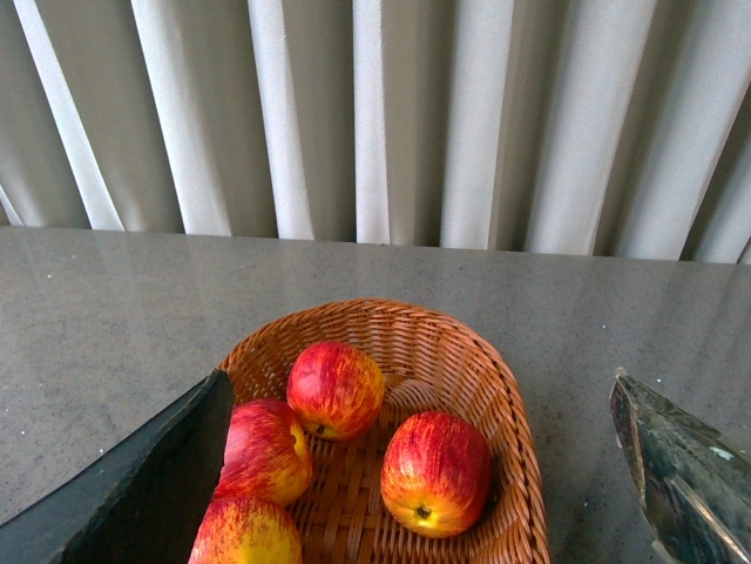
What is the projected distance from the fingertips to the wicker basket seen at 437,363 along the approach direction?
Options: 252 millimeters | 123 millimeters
252 millimeters

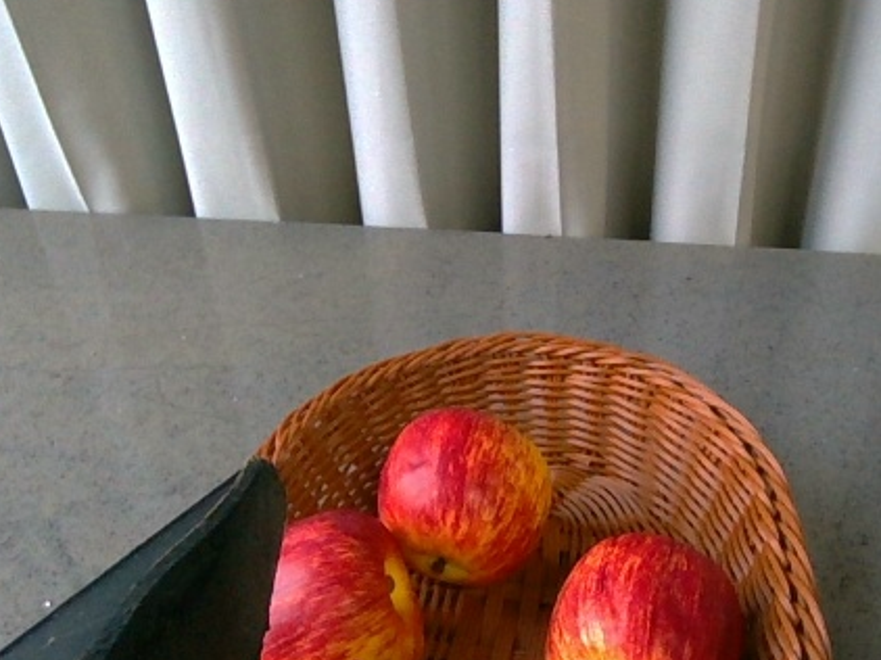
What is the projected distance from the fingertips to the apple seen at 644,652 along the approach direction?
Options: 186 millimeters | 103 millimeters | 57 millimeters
103 millimeters

